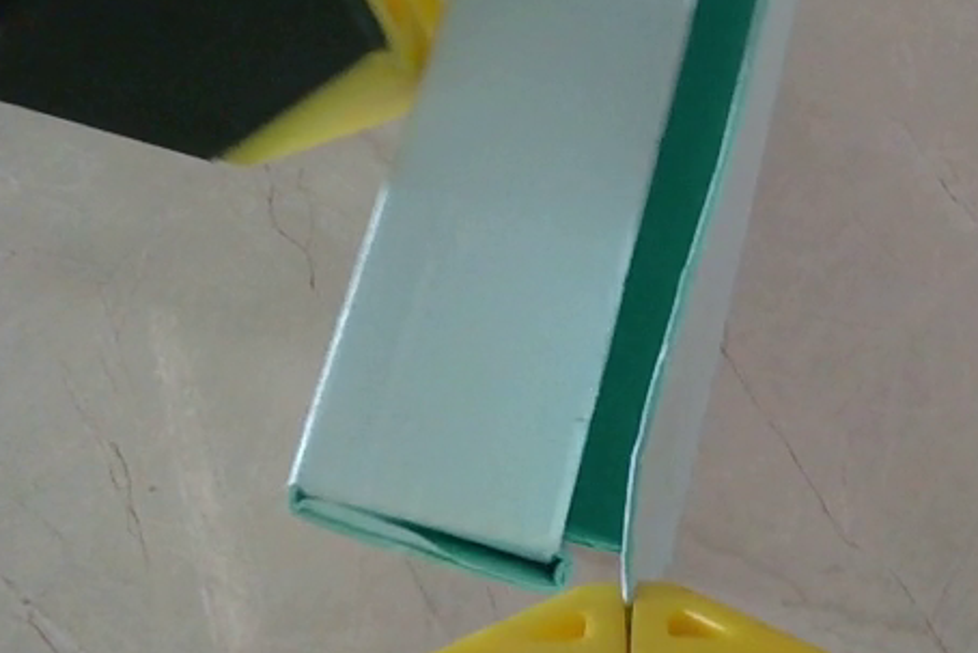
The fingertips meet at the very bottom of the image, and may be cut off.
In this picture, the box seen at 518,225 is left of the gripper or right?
left
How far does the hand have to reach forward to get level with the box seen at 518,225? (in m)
~0.051 meters
